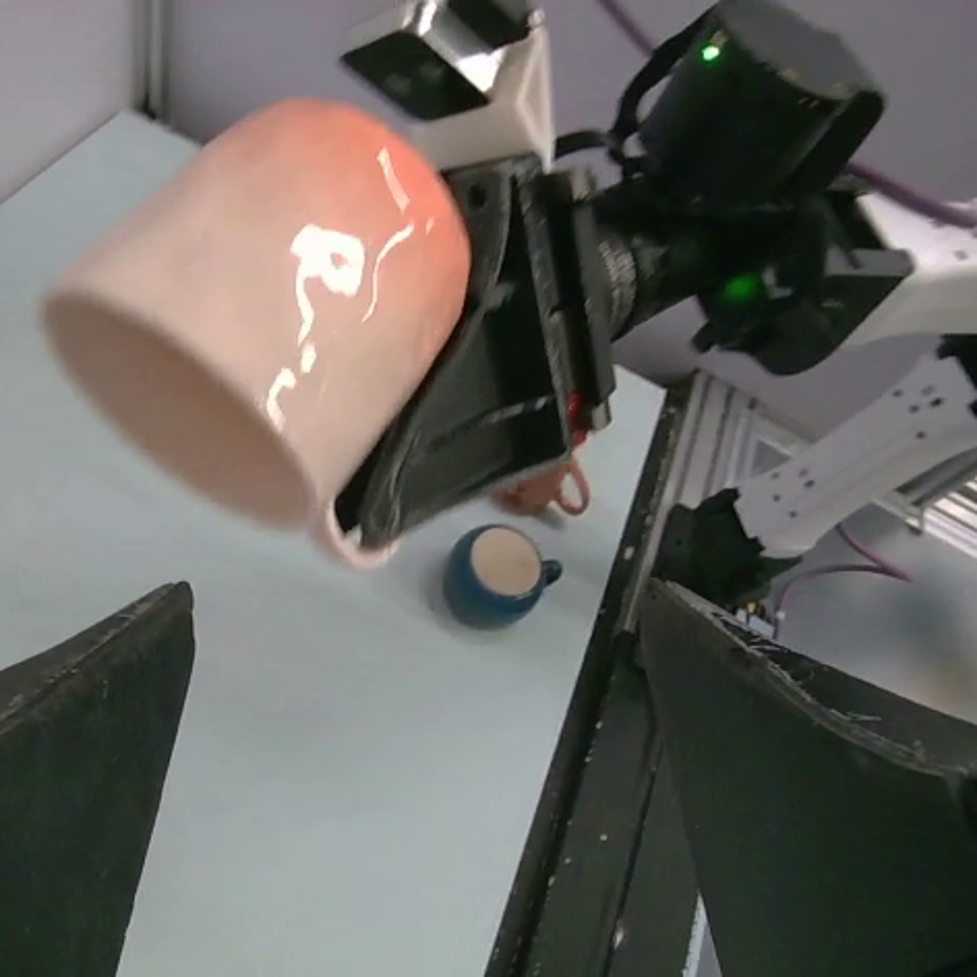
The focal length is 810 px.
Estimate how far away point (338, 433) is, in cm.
21.0
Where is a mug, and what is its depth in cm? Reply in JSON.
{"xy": [259, 319], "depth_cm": 19.0}
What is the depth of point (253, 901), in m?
0.552
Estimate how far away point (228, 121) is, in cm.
96.2
